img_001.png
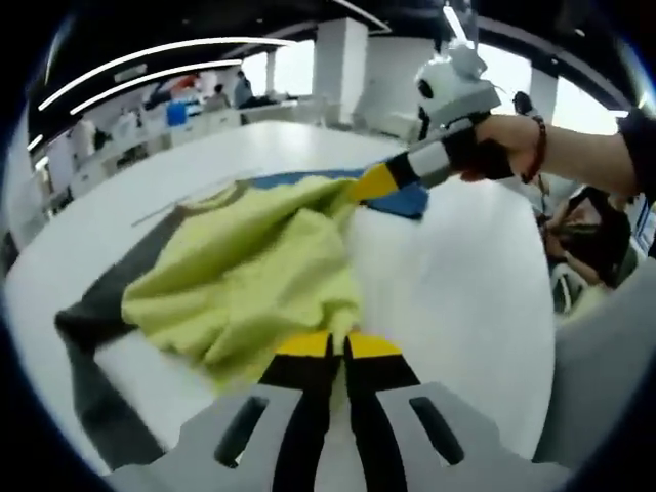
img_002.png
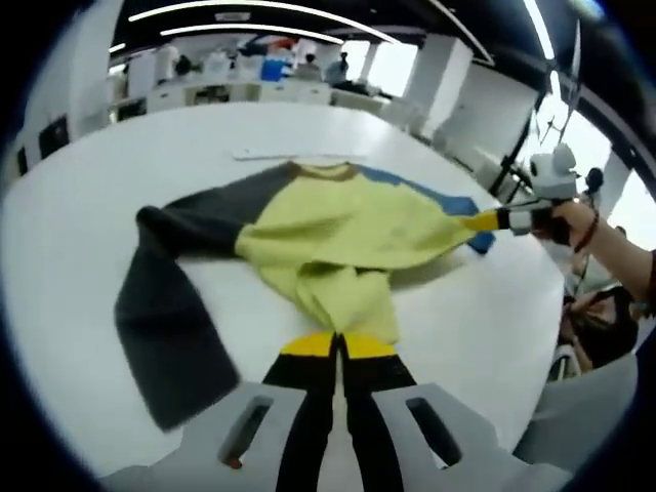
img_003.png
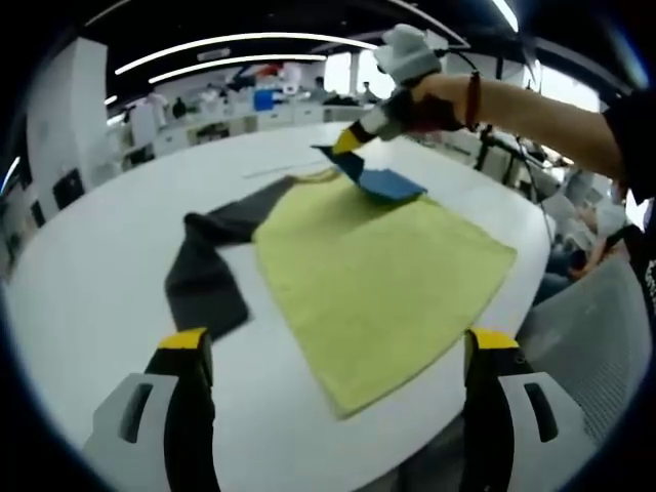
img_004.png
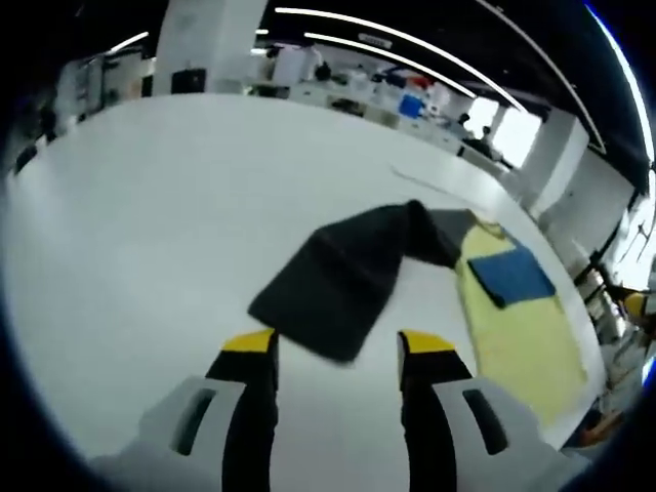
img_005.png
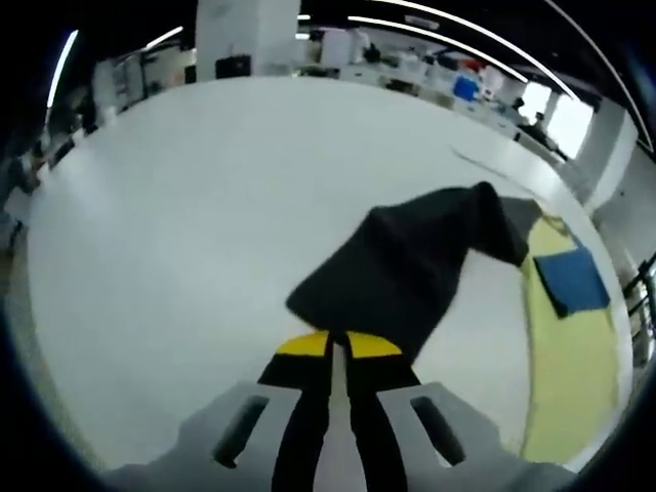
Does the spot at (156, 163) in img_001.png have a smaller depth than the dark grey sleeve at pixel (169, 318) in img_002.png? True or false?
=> False.
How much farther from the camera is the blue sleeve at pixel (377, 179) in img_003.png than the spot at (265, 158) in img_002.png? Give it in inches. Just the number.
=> 3.7
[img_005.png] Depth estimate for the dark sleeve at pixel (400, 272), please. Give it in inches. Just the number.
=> 6.0
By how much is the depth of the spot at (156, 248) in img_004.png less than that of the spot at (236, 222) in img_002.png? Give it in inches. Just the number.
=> 2.2
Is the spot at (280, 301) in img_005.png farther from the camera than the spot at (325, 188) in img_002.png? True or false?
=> False.
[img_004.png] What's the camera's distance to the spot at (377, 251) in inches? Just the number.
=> 8.2
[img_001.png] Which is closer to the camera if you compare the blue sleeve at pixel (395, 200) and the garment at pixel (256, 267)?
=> garment
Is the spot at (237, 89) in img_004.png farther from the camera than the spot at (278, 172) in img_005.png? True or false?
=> True.
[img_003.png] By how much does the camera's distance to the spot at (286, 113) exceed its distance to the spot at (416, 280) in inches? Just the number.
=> 71.7
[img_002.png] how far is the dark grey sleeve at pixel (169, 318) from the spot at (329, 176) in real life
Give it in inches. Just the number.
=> 11.8
